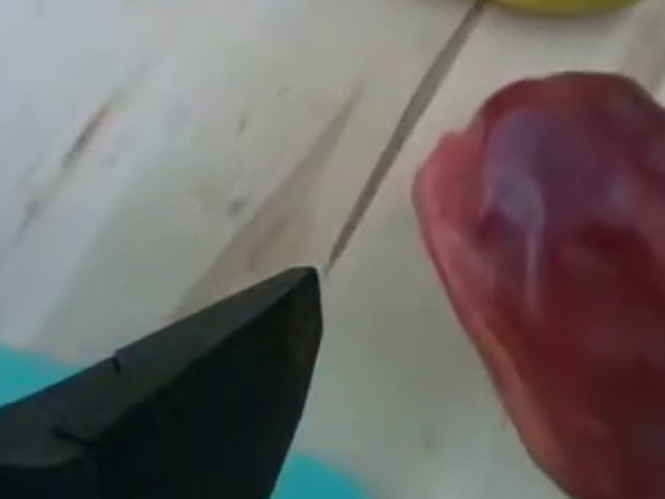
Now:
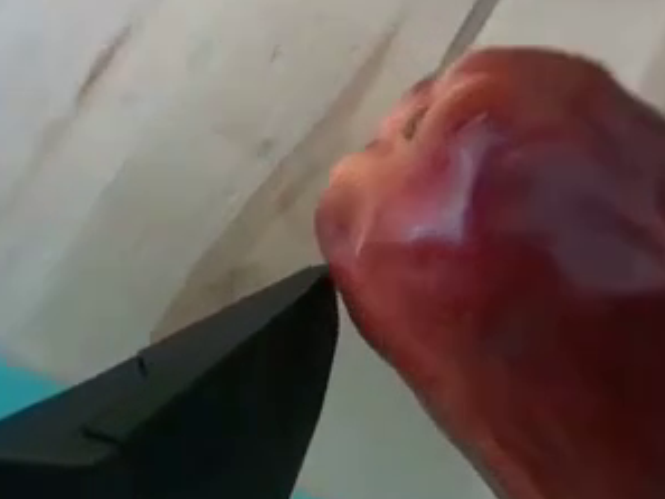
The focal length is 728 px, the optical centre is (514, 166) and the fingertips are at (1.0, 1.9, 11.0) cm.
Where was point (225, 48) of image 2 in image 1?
[199, 117]
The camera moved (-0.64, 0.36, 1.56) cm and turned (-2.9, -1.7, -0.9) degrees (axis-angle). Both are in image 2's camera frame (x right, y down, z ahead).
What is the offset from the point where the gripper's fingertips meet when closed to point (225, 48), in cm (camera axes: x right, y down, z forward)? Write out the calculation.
Match in image 1: (199, 117)
Lens distortion: small
Corrected for the turn = (199, 117) rotated by (2.9, 1.7, 0.9) degrees = (224, 76)
Disparity in y = 76 - 48 = 28 px
Pixels from centre = 76 - 166 = -90 px
Depth = (focal length · move down - pixels from centre · move ahead) / disparity = (728 · 0.36 - (-90) · 1.56) / 28 = (262.08 - (-140.4)) / 28 = 402.48 / 28 = 14.4 cm
Right of the camera = (x - centre x) · depth / focal length = (225 - 514) · 14.4 / 728 = -5.7 cm
Down from the camera = (y - centre y) · depth / focal length = (48 - 166) · 14.4 / 728 = -2.3 cm
Offset = (right, down, depth) - fingertips = (-5.7, -2.3, 14.4) - (1.0, 1.9, 11.0) = (-6.7, -4.2, 3.4) cm
Between the fingers? no
